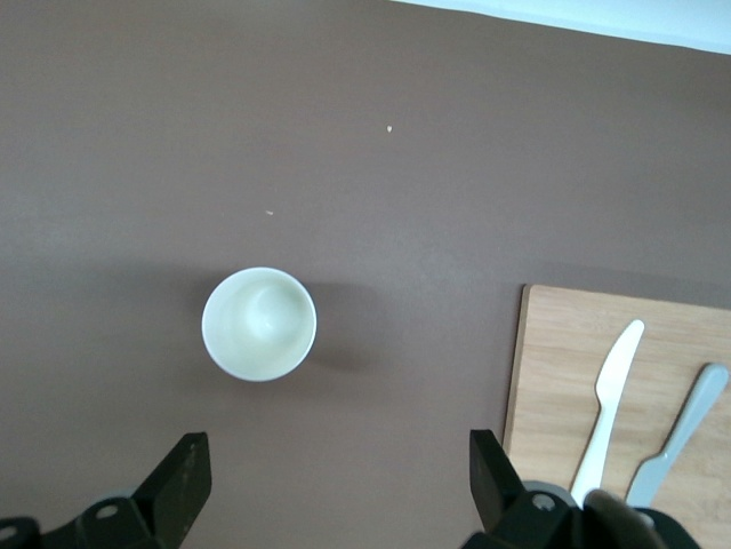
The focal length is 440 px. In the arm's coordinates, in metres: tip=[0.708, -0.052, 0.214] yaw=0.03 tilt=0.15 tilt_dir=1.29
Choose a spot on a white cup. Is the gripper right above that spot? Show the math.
White cup: at (259, 317)
Where the gripper would land: (342, 352)
Gap right in the picture ≈ -0.067 m
Gap up in the picture ≈ 0.032 m
Picture right, in the arm's axes = (cos(yaw), sin(yaw)) = (cos(0.03), sin(0.03)) = (1.000, 0.030)
Picture up, in the arm's axes = (-sin(yaw), cos(yaw)) = (-0.030, 1.000)
Move = gap right × picture right + gap up × picture up = -0.067 × (1.000, 0.030) + 0.032 × (-0.030, 1.000) = (-0.068, 0.030) m
Goal = tip + move = (0.708, -0.052) + (-0.068, 0.030) = (0.640, -0.022) m
Distance to move = √((-0.068)² + 0.030²) = 0.074 m
Lined up (within 0.02 m)? 0.074 ≥ 0.02, so no
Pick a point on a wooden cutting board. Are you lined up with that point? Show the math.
Wooden cutting board: at (569, 331)
Where the gripper would land: (342, 352)
Gap right in the picture ≈ 0.194 m
Gap up in the picture ≈ 0.016 m
Picture right, in the arm's axes = (cos(yaw), sin(yaw)) = (cos(0.03), sin(0.03)) = (1.000, 0.030)
Picture up, in the arm's axes = (-sin(yaw), cos(yaw)) = (-0.030, 1.000)
Move = gap right × picture right + gap up × picture up = 0.194 × (1.000, 0.030) + 0.016 × (-0.030, 1.000) = (0.194, 0.022) m
Goal = tip + move = (0.708, -0.052) + (0.194, 0.022) = (0.902, -0.030) m
Distance to move = √(0.194² + 0.022²) = 0.195 m
Lined up (within 0.02 m)? 0.195 ≥ 0.02, so no
